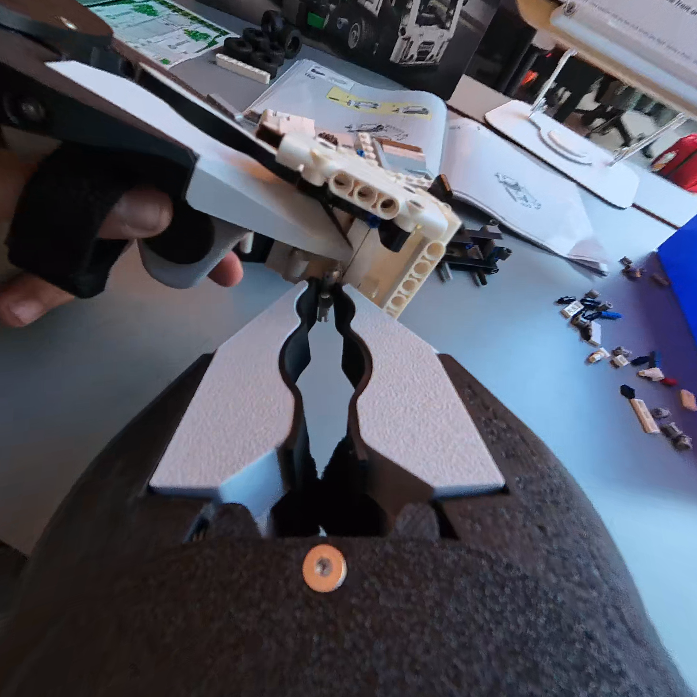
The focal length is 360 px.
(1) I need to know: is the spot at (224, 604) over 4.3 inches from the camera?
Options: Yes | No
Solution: No
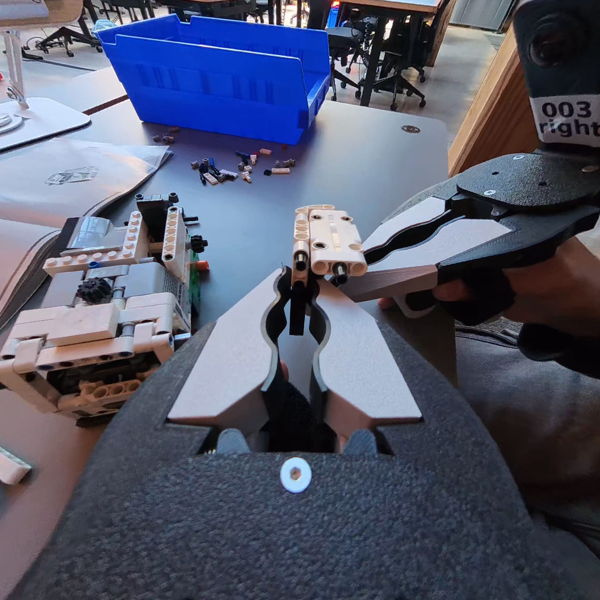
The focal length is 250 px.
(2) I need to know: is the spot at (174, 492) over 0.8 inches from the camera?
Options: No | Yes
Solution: Yes
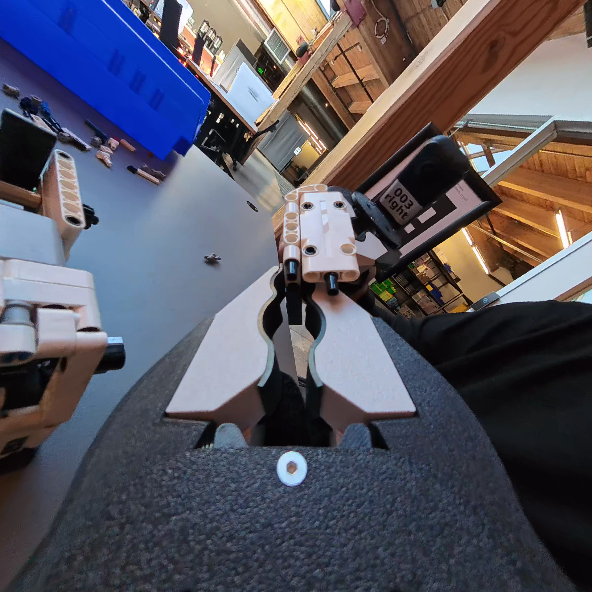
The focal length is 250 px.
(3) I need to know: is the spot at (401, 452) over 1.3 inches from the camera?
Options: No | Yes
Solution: Yes
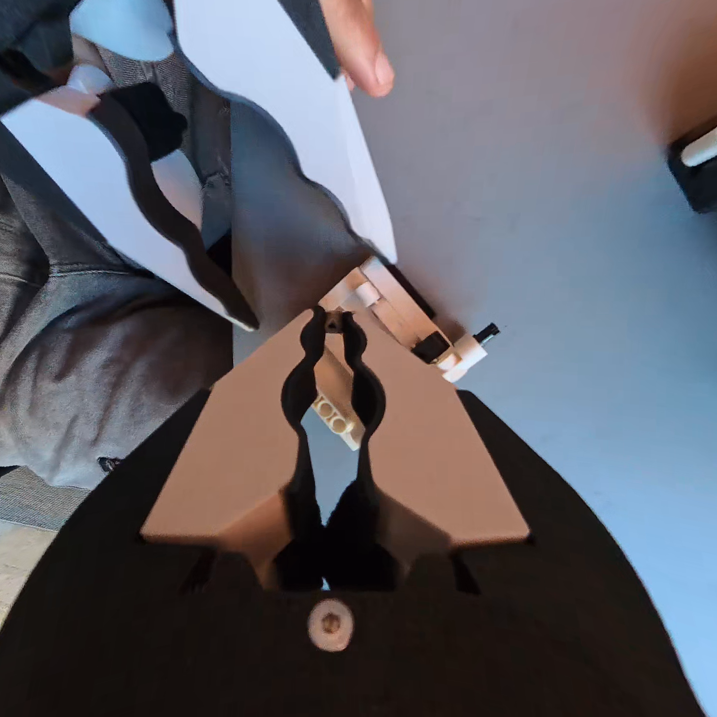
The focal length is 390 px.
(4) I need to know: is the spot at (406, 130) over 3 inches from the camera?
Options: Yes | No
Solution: Yes
